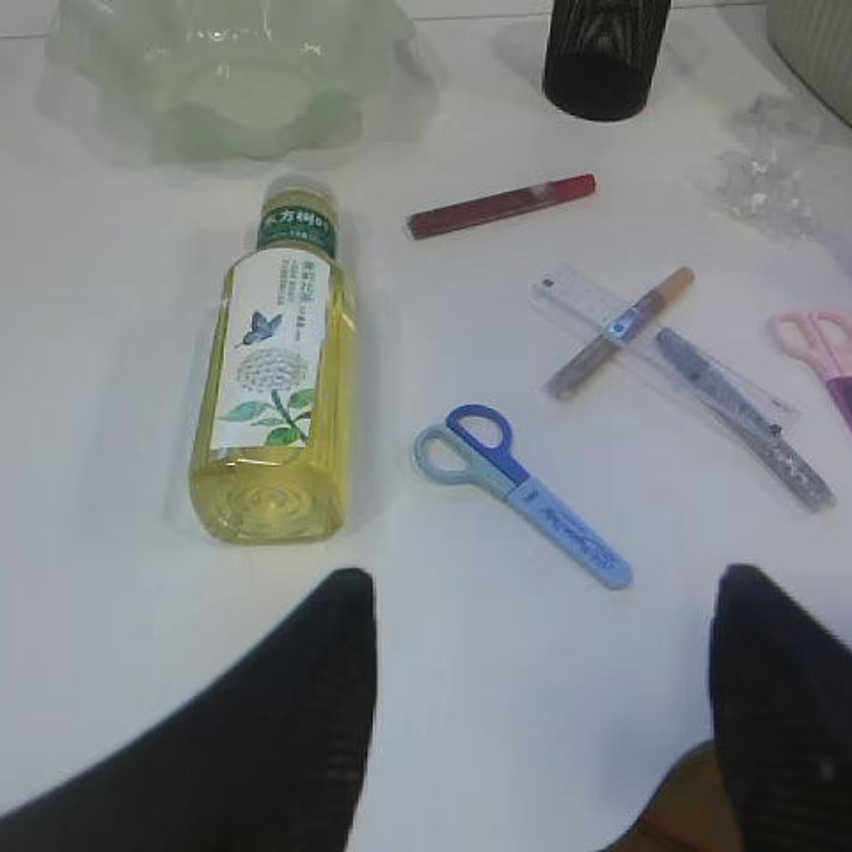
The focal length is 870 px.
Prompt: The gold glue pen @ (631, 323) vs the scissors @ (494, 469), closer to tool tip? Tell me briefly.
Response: the scissors

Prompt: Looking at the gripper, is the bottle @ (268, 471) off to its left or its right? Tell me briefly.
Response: Left for the bottle @ (268, 471).

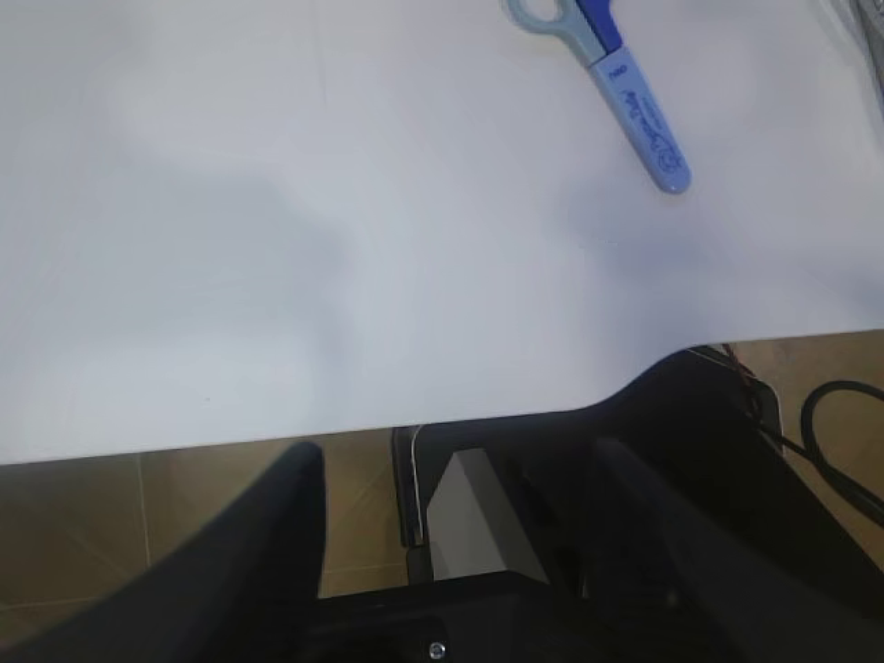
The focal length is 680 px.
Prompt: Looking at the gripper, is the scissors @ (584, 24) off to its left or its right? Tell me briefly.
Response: Right for the scissors @ (584, 24).

